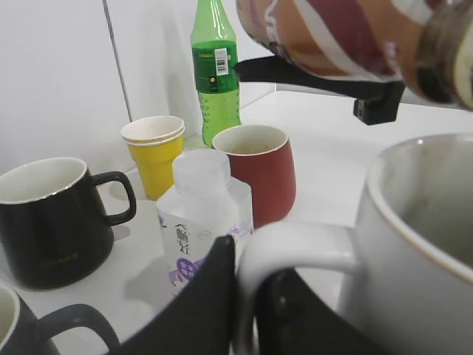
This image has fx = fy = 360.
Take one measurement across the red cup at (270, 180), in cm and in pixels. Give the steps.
True span ≈ 10.7 cm
Edge pixels: (242, 126), (287, 213)
Span in pixels = √((287 − 242)² + (213 − 126)²) = 98 px
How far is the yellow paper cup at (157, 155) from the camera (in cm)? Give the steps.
True span ≈ 5.7 cm
Edge pixels: (137, 164), (183, 144)
Span in pixels = √((183 − 137)² + (164 − 144)²) = 50 px
Depth = focal length × true span ÷ span in pixels = 360 × 5.7 ÷ 50 = 41.0 cm
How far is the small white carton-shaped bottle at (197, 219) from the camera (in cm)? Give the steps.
True span ≈ 6.4 cm
Edge pixels: (161, 226), (251, 211)
Span in pixels = √((251 − 161)² + (226 − 211)²) = 91 px
Depth = focal length × true span ÷ span in pixels = 360 × 6.4 ÷ 91 = 25.3 cm
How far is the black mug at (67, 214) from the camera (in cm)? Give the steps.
True span ≈ 11.6 cm
Edge pixels: (67, 157), (67, 284)
Span in pixels = 284 − 157 = 127 px
Depth = focal length × true span ÷ span in pixels = 360 × 11.6 ÷ 127 = 32.9 cm
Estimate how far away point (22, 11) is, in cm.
36.6
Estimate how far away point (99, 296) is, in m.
0.304
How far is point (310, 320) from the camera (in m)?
0.072
